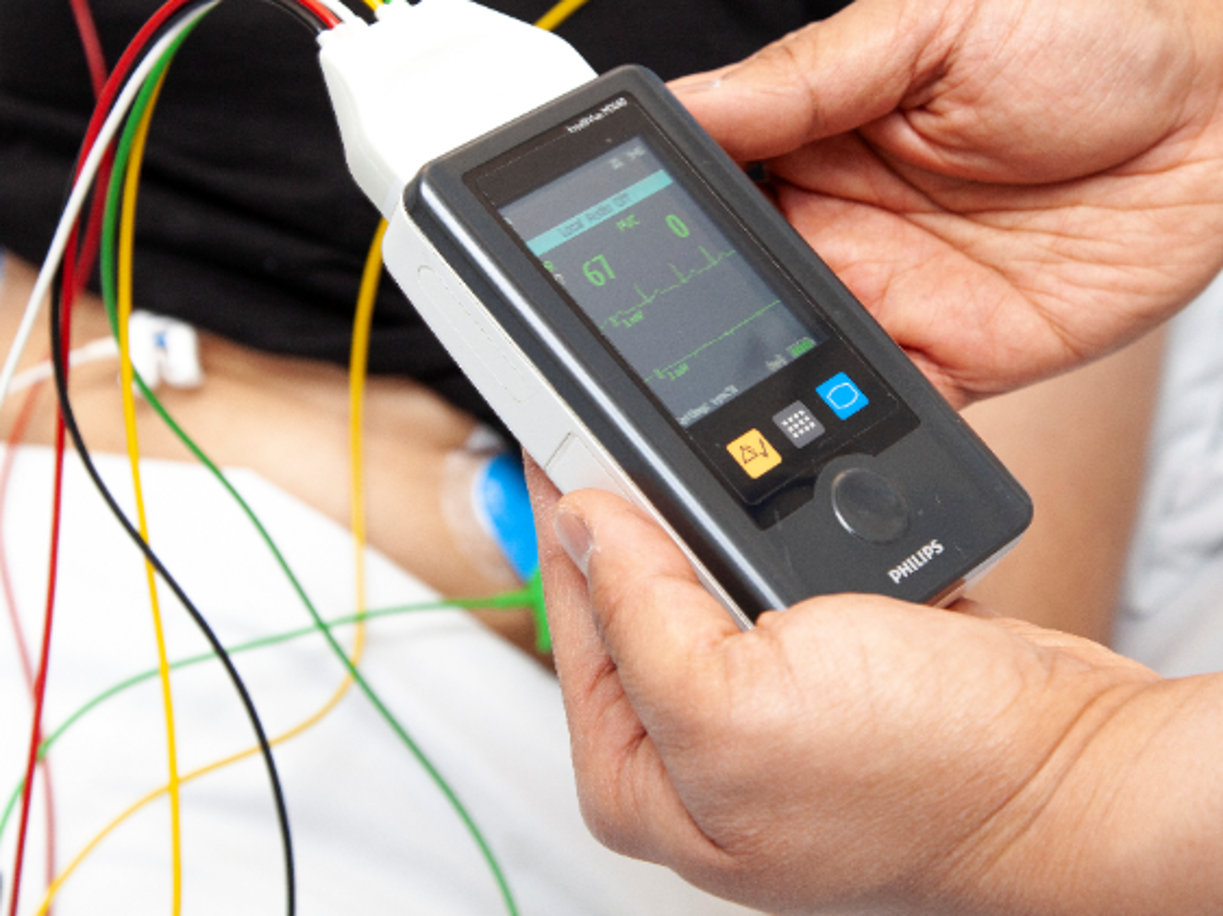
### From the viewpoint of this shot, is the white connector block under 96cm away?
Yes

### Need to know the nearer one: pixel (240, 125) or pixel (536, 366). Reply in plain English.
Checking pixel (240, 125) against pixel (536, 366), the one with less depth is pixel (536, 366).

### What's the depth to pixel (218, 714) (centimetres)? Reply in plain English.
Seen from the camera, pixel (218, 714) lies at a depth of 49.1cm.

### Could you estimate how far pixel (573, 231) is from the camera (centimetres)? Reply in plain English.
Seen from the camera, pixel (573, 231) lies at a depth of 38.9cm.

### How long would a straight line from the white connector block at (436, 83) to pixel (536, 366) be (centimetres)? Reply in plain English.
The distance separating the white connector block at (436, 83) and pixel (536, 366) is roughly 7.6cm.

